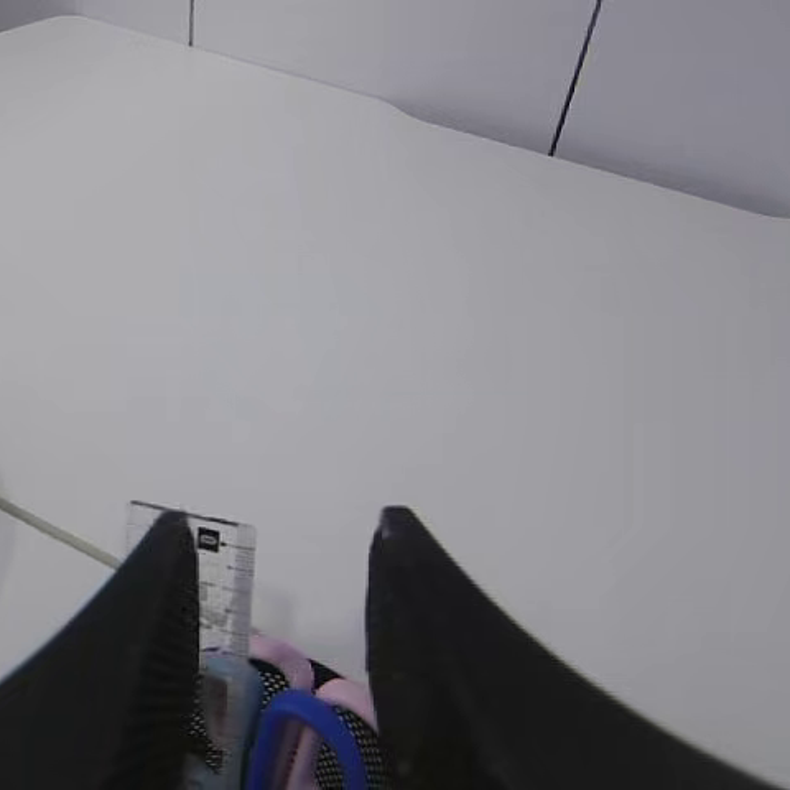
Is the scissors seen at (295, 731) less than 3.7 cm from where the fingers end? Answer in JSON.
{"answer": false}
